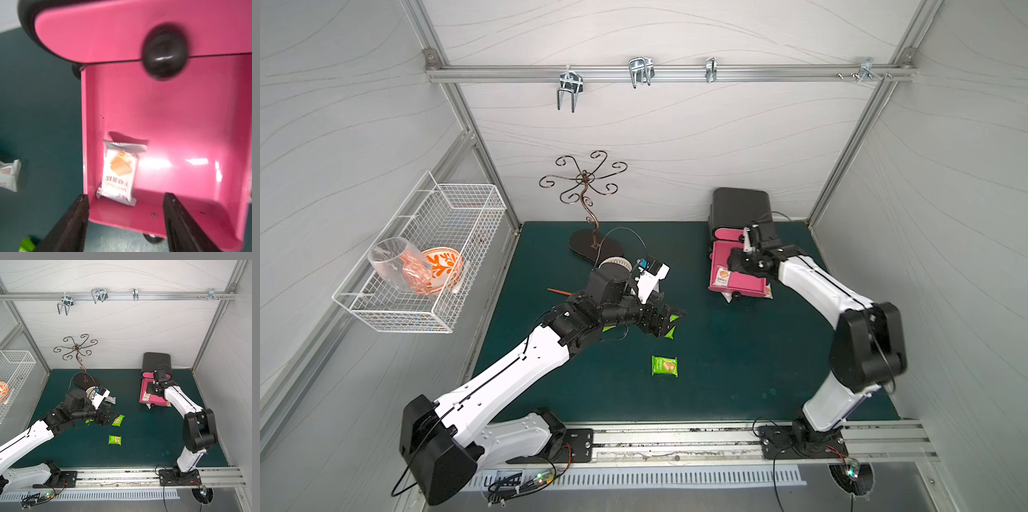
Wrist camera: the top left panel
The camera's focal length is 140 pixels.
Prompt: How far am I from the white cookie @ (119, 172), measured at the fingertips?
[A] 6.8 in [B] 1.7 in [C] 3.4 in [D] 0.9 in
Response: C

